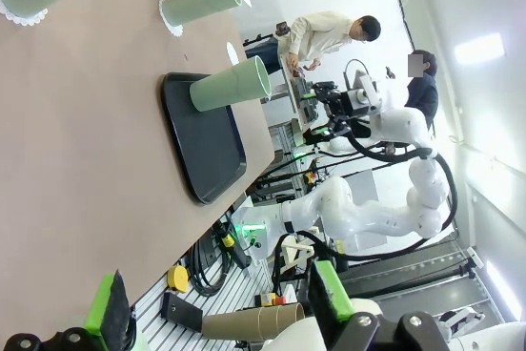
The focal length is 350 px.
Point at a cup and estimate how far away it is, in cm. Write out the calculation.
Location: (245, 82)
Edges: (223, 71), (235, 102)
Apparent size = √((235 − 223)² + (102 − 71)²) = 33 px
Real size ≈ 6.7 cm
Depth = focal length × real size ÷ apparent size = 350 × 6.7 ÷ 33 = 71.1 cm
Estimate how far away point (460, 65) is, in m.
3.599
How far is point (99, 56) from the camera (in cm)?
47.6
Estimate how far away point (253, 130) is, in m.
1.160
